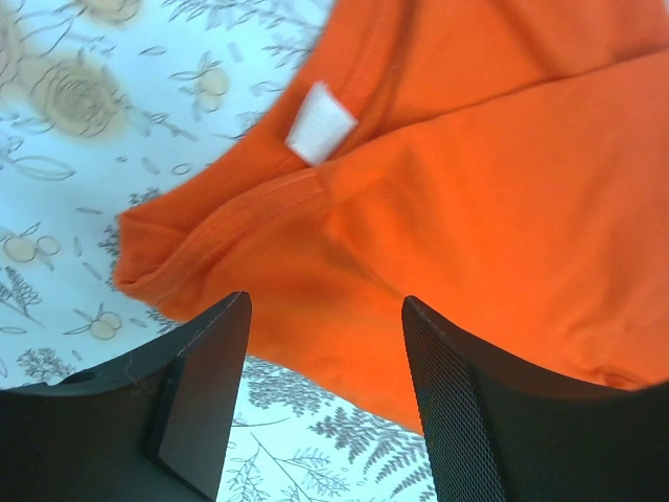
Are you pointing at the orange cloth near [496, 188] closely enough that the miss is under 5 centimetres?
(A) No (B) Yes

A

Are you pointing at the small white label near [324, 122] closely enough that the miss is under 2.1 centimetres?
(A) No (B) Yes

A

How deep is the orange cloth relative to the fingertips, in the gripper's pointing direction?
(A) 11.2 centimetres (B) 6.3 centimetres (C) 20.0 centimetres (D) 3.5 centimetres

B

